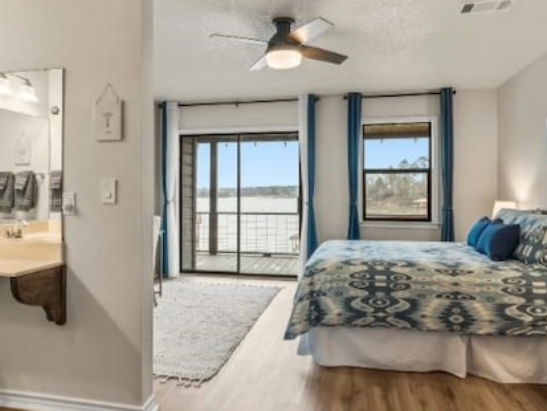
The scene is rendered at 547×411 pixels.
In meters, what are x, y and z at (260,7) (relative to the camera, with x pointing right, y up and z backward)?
(-0.10, 1.42, -3.29)

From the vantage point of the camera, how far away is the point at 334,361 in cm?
342

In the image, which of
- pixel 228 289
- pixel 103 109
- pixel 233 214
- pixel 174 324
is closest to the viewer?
pixel 103 109

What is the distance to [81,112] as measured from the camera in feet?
8.18

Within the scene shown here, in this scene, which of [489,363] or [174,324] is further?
[174,324]

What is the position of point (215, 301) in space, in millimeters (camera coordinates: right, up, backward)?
(-645, -1039, -5115)

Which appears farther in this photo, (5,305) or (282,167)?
(282,167)

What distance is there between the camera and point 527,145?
16.6 feet

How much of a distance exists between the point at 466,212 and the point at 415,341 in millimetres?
3252

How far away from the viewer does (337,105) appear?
6.32 metres

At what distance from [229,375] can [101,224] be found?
4.61ft

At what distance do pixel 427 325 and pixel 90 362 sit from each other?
2.14 metres

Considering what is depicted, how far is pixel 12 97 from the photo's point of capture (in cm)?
258

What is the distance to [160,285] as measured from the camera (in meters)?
5.33

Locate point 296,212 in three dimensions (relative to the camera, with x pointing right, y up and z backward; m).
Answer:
(0.30, -0.10, -6.71)

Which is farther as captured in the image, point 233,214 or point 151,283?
point 233,214

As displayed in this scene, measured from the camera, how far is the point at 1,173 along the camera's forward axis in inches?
105

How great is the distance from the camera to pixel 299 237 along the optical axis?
6456 millimetres

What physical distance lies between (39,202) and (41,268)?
44cm

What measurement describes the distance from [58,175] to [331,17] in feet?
7.53

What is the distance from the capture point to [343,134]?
6332 millimetres

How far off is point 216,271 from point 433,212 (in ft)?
10.1

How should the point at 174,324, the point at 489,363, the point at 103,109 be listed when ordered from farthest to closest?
the point at 174,324 > the point at 489,363 > the point at 103,109
